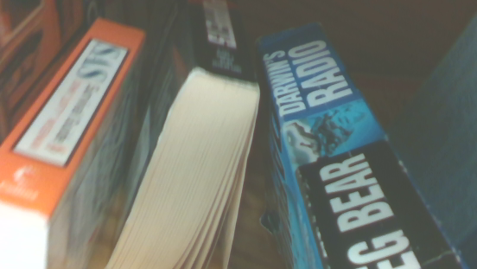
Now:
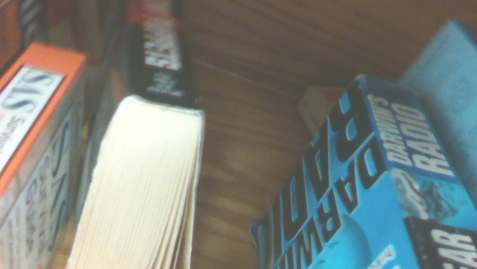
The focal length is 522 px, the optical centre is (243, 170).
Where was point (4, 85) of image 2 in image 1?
[77, 56]
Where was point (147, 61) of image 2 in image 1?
[209, 38]
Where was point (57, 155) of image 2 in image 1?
[120, 123]
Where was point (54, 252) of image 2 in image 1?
[106, 215]
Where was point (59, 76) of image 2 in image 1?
[123, 50]
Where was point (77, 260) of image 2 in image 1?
[133, 222]
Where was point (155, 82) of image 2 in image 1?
[218, 58]
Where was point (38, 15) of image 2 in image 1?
out of view
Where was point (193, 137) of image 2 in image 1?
[252, 112]
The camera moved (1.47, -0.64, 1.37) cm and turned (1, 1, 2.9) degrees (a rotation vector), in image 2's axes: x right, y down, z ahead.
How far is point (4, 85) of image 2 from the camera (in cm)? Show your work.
Match in image 1: (77, 56)
Lens distortion: small
Corrected for the turn = (77, 56) rotated by (-1, -1, -2.9) degrees = (62, 74)
Parallax in x = 62 - 4 = 58 px
Pixels from centre = 62 - 243 = -181 px
Depth = (focal length * move right - pixels from centre * move ahead) / parallax = (522 * 1.47 - (-181) * 1.37) / 58 = (767.34 - (-247.97)) / 58 = 1015.31 / 58 = 17.5 cm
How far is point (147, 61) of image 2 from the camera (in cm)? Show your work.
Match in image 1: (209, 38)
Lens distortion: small
Corrected for the turn = (209, 38) rotated by (-1, -1, -2.9) degrees = (194, 50)
Parallax in x = 194 - 147 = 47 px
Pixels from centre = 194 - 243 = -49 px
Depth = (focal length * move right - pixels from centre * move ahead) / parallax = (522 * 1.47 - (-49) * 1.37) / 47 = (767.34 - (-67.13)) / 47 = 834.47 / 47 = 17.8 cm
